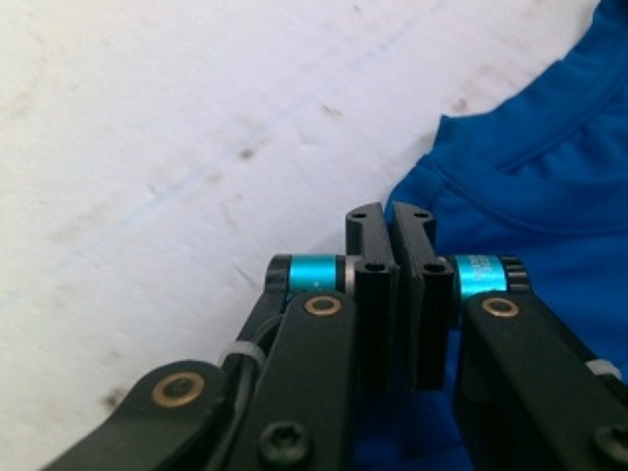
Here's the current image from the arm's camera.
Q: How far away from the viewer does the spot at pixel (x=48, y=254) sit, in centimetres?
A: Looks like 11.8 centimetres.
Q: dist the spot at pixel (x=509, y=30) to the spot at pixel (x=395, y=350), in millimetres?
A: Close to 153 millimetres.
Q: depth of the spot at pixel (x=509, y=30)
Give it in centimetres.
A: About 17.1 centimetres.
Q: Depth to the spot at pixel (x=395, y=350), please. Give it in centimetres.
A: Around 8.6 centimetres.
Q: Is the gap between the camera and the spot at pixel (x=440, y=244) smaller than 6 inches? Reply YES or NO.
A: YES
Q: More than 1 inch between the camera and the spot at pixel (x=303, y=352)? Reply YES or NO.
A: YES
